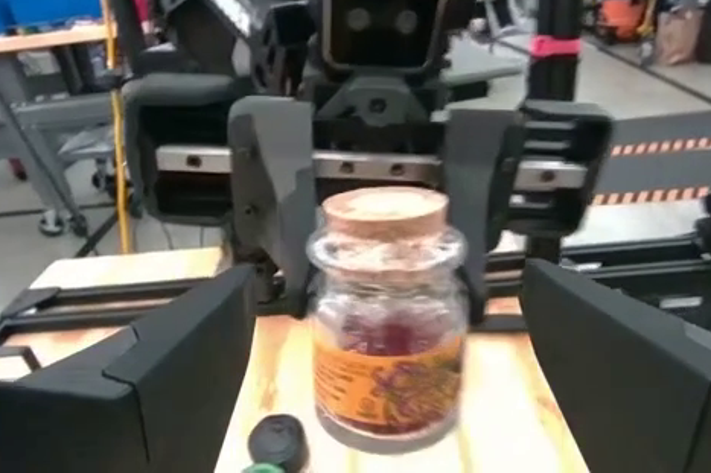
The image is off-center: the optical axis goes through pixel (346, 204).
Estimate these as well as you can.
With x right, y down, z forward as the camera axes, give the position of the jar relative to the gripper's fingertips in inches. (-0.1, 0.4, 0.0)
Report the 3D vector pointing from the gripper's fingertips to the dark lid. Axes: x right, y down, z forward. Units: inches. (-2.6, 6.2, 10.0)
